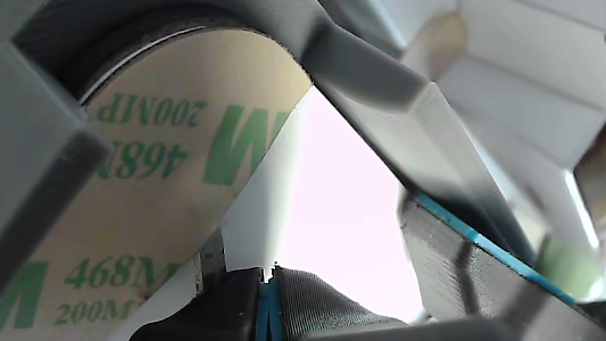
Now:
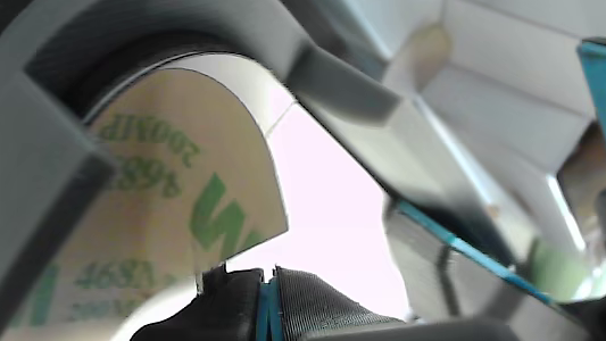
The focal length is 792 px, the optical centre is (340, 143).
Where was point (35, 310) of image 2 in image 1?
[21, 311]
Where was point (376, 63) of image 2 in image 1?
[391, 51]
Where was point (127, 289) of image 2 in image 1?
[123, 288]
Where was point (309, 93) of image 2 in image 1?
[325, 74]
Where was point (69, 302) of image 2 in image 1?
[59, 303]
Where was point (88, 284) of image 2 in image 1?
[79, 283]
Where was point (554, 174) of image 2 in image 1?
[570, 170]
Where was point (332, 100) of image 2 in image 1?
[350, 81]
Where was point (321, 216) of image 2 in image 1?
[336, 210]
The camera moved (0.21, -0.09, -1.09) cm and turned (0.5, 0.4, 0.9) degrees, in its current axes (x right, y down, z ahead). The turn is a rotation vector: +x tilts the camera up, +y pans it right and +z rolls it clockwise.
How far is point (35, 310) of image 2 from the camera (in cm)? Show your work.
Same point in image 1: (21, 311)
Lens distortion: too large to triangulate
Depth by eye ≈ 10.4 cm
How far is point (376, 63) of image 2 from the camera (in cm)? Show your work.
Same point in image 1: (391, 51)
Lens distortion: small
With the camera's turn undone = (391, 51) rotated by (-0.5, -0.4, -0.9) degrees = (384, 57)
Disparity in x = 384 − 376 = 8 px, too small to triangulate
Depth by eye ≈ 31.3 cm
